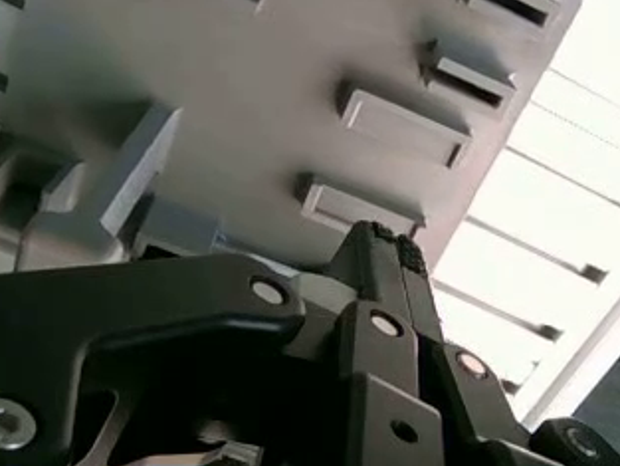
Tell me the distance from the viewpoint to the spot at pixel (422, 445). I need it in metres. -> Roughly 0.091 m.
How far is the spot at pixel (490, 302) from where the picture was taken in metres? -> Roughly 0.407 m.
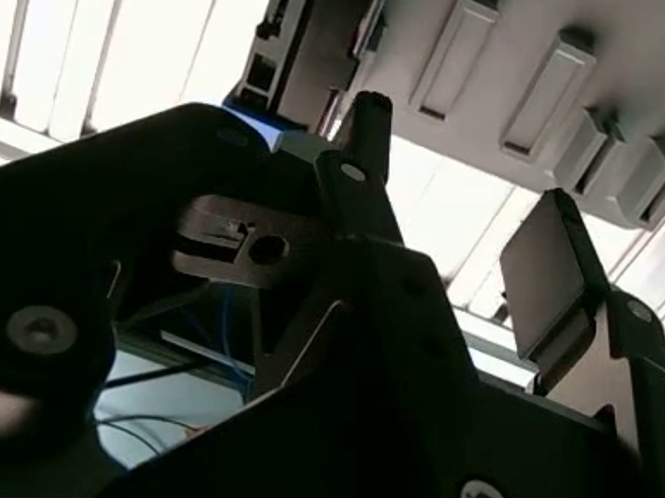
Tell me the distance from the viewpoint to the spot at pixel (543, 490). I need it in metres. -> Roughly 0.075 m.
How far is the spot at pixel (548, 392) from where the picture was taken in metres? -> Roughly 0.120 m.
